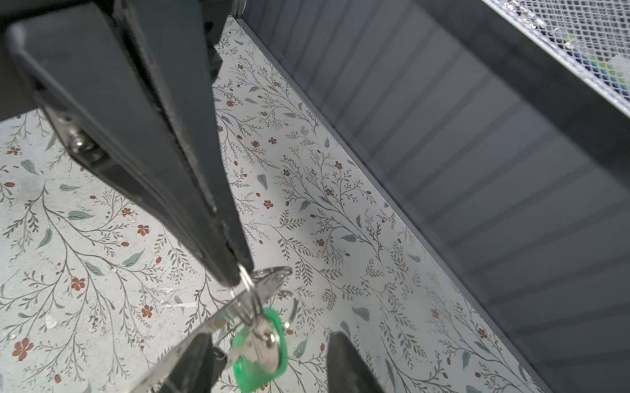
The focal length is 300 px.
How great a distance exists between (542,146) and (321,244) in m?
0.349

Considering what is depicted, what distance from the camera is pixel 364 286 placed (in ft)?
1.711

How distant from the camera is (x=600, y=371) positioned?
0.546 meters

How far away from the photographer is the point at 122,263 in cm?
37.0

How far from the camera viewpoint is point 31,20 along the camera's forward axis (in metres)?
0.055

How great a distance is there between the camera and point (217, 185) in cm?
8.5

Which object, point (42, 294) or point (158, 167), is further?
point (42, 294)

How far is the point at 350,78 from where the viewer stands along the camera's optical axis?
0.659 meters

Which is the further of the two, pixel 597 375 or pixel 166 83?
pixel 597 375

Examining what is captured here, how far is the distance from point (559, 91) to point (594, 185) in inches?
4.98

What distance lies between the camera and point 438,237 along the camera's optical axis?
0.652m

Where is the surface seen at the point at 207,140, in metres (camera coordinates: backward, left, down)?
(-0.082, 0.031, -0.015)

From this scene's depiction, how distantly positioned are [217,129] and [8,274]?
40.8cm

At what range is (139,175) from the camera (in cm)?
7.3

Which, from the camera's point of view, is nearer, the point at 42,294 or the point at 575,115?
the point at 42,294

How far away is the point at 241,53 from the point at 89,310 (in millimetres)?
593

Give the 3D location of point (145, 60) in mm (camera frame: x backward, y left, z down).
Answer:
(-71, 44, -33)

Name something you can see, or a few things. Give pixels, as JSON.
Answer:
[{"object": "bright-green tag", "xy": [259, 364]}]
